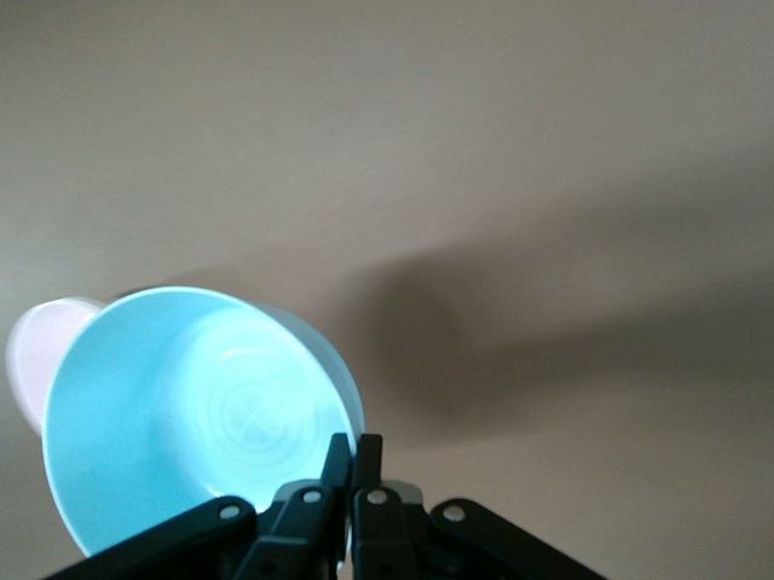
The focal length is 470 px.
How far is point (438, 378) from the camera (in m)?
0.290
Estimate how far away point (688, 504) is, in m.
0.265
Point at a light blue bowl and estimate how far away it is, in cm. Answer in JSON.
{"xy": [195, 395], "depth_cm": 19.8}
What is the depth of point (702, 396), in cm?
25.0
